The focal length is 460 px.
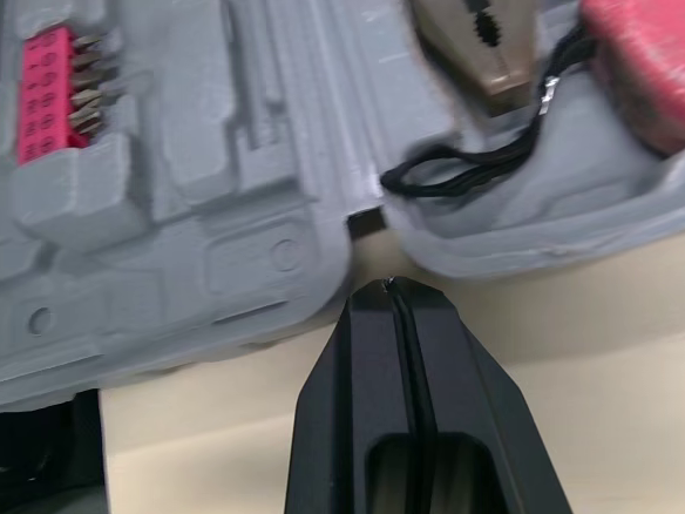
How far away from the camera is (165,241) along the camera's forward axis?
0.435ft

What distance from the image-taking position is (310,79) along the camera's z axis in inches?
4.62

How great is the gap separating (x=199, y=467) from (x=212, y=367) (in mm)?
26

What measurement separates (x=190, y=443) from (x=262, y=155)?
0.08m

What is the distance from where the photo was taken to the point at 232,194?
0.13 meters

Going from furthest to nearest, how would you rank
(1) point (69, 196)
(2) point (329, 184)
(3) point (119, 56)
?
(3) point (119, 56) → (1) point (69, 196) → (2) point (329, 184)

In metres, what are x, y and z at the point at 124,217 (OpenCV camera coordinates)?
(-0.064, -0.012, 0.135)

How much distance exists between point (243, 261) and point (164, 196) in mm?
34

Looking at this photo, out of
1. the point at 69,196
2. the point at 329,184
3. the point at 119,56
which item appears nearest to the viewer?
the point at 329,184

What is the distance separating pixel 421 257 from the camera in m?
0.09

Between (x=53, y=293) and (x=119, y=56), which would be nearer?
(x=53, y=293)

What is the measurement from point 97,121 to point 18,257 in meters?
0.05

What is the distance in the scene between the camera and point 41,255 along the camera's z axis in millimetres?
142

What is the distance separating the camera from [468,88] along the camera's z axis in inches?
4.54

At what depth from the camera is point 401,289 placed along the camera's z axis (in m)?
0.08

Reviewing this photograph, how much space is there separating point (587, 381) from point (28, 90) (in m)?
0.19

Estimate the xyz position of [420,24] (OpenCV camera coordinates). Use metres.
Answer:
(0.021, -0.062, 0.120)

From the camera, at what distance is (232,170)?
0.425 feet

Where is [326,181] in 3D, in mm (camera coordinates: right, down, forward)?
(-4, -18, 108)

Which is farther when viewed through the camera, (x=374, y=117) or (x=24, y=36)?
(x=24, y=36)

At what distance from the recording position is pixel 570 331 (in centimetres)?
11.2

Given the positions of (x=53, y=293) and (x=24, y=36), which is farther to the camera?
(x=24, y=36)

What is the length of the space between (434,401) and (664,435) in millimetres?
76
